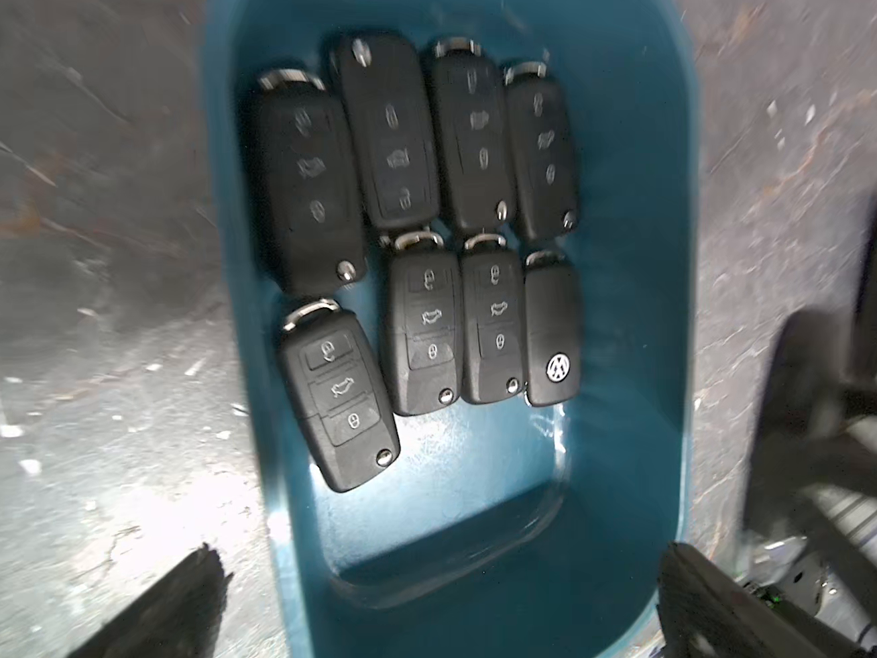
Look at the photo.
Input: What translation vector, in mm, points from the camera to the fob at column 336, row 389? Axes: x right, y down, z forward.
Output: (-38, 22, 166)
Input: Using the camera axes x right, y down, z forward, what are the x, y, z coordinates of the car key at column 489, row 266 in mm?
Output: (20, -22, 187)
